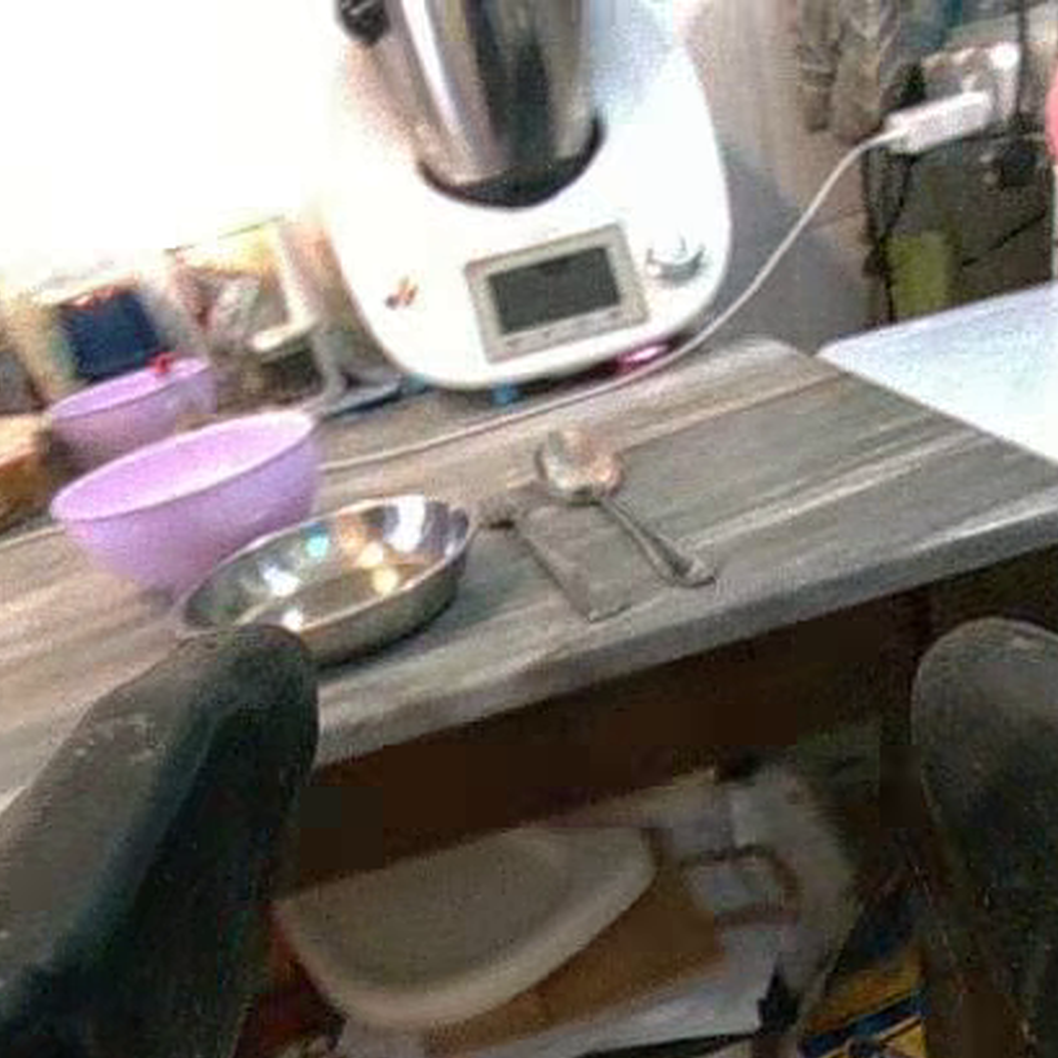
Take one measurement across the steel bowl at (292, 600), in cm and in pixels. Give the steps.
Real span ≈ 12.7 cm
Edges: (196, 633), (468, 542)
Span in the image = √((468 - 196)² + (633 - 542)²) = 287 px
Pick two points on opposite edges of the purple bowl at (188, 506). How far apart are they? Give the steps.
Real span ≈ 12.3 cm
Edges: (91, 555), (313, 444)
Span in the image = √((313 - 91)² + (555 - 444)²) = 248 px
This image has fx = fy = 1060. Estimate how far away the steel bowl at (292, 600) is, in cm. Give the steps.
Depth = focal length · real span / span in the image = 1060 · 12.7 / 287 = 46.9 cm
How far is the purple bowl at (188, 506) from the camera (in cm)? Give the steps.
Depth = focal length · real span / span in the image = 1060 · 12.3 / 248 = 52.6 cm
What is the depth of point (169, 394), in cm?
84.1
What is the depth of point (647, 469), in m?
0.57
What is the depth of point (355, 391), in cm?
89.3
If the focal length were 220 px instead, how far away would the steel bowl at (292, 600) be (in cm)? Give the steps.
Depth = focal length · real span / span in the image = 220 · 12.7 / 287 = 9.7 cm
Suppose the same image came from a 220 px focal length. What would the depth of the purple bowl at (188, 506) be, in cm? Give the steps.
Depth = focal length · real span / span in the image = 220 · 12.3 / 248 = 10.9 cm
